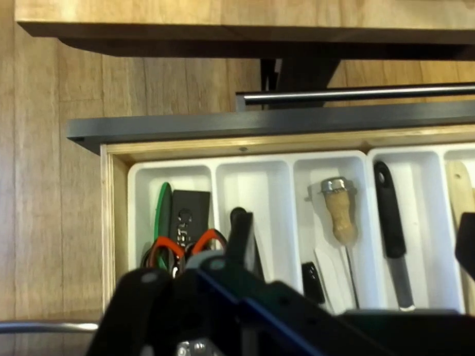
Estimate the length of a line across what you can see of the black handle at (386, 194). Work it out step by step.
Physical size ≈ 12.4 cm
Edges: (381, 161), (396, 257)
Apparent size = √((396 - 381)² + (257 - 161)²) = 97 px
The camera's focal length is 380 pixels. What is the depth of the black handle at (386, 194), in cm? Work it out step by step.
Depth = focal length × physical size / apparent size = 380 × 12.4 / 97 = 48.6 cm
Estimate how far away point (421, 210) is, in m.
0.50
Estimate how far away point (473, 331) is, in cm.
9.0
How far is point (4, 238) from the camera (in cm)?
115.0
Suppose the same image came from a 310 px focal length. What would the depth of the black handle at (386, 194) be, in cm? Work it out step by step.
Depth = focal length × physical size / apparent size = 310 × 12.4 / 97 = 39.6 cm
